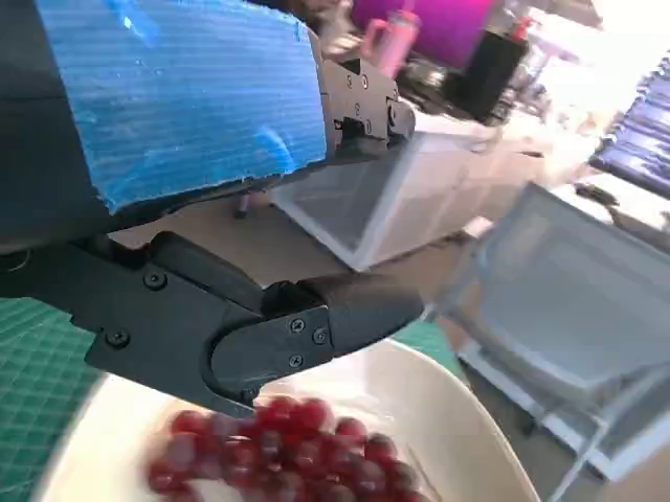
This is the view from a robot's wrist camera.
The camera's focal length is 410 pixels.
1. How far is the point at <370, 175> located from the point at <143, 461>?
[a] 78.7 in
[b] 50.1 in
[a] 78.7 in
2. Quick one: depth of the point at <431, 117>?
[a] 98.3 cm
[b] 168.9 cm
[b] 168.9 cm
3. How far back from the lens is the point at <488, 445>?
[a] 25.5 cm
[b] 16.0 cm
[a] 25.5 cm
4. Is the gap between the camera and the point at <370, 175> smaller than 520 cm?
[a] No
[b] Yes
[b] Yes
